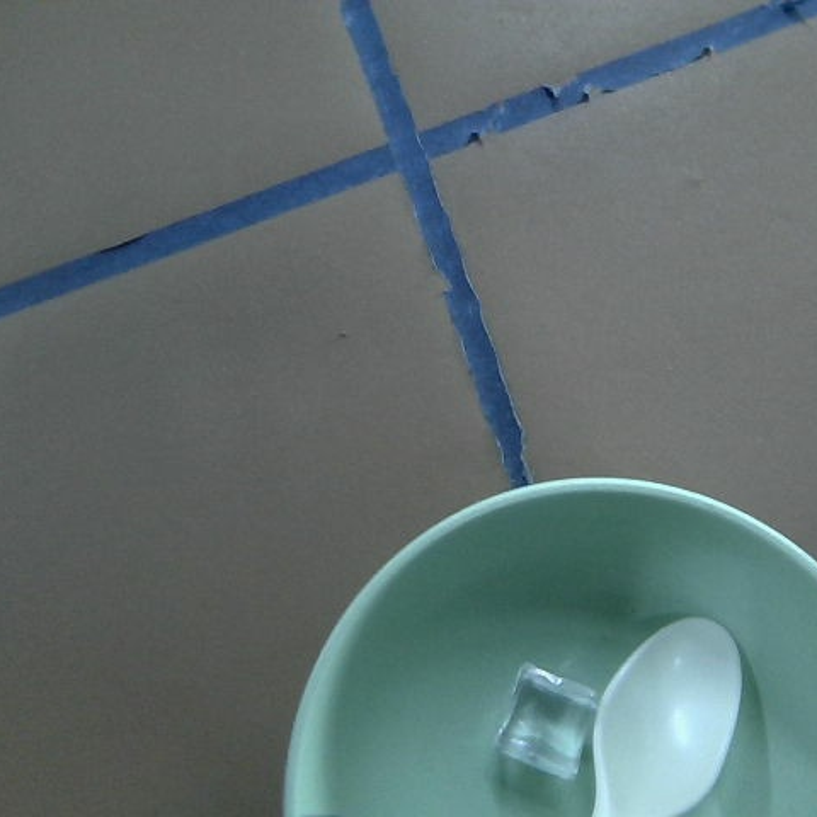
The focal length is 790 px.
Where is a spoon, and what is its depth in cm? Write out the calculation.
Location: (669, 705)
Endpoints: (596, 717), (736, 717)
Apparent size = 736 - 596 = 140 px
True size ≈ 3.6 cm
Depth = focal length * true size / apparent size = 790 * 3.6 / 140 = 20.3 cm
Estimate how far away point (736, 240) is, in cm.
23.8
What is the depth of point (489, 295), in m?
0.241
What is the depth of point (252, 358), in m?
0.244
